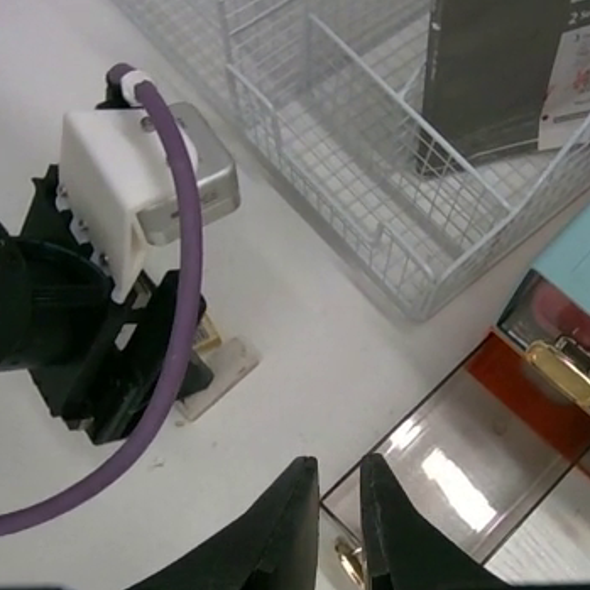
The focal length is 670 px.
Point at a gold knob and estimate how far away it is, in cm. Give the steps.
Location: (565, 362)
Endpoints: (555, 384), (586, 351)
Apparent size = sqrt((586 - 555)^2 + (384 - 351)^2) = 45 px
Real size ≈ 2.0 cm
Depth = focal length * real size / apparent size = 670 * 2.0 / 45 = 29.8 cm
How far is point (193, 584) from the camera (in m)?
0.079
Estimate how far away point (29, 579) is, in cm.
36.8
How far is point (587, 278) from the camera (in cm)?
27.6
